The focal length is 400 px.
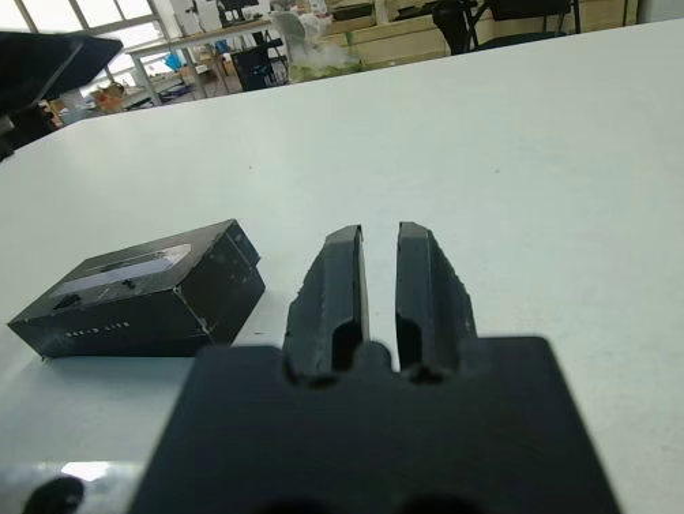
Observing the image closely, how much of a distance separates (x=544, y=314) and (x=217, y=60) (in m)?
3.961

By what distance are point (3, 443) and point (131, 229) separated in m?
0.193

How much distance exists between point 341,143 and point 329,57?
2333mm

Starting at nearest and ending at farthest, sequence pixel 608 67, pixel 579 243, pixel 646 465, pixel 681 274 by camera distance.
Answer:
pixel 646 465 < pixel 681 274 < pixel 579 243 < pixel 608 67

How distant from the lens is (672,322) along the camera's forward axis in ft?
0.450

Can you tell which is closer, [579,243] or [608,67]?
[579,243]

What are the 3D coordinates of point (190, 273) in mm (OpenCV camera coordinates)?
(-64, 7, 179)

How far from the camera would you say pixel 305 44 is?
7.965 feet

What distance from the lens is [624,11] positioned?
1960mm

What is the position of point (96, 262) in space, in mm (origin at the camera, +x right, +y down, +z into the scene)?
(-134, 3, 236)

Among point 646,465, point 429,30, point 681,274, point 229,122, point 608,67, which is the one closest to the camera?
point 646,465

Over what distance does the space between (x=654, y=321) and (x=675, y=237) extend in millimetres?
59

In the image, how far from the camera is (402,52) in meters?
2.495

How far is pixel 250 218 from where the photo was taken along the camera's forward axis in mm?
302

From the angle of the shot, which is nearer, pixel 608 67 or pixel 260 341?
pixel 260 341

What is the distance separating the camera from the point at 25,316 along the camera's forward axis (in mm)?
214

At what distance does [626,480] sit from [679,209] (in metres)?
0.151

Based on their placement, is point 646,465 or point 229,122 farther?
point 229,122

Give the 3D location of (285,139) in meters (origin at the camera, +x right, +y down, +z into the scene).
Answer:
(-0.063, -0.131, 0.459)

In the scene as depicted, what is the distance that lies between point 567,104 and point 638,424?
31.6 centimetres

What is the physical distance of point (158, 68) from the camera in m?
3.641

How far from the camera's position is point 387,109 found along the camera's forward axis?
1.526 feet

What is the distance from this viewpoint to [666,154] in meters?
0.231
